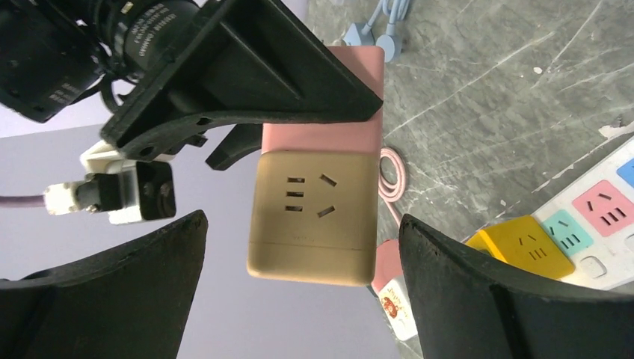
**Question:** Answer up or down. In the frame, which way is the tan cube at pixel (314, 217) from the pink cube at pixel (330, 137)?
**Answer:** Down

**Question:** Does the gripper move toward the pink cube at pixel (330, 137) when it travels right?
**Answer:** Yes

